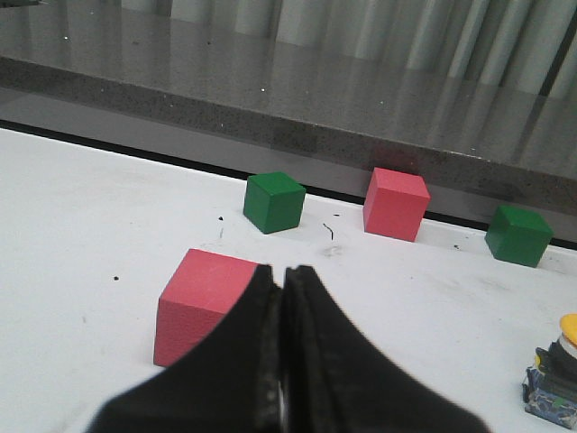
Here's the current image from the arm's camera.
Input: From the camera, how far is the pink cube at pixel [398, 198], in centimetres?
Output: 49.6
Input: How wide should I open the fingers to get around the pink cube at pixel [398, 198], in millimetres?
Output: 68
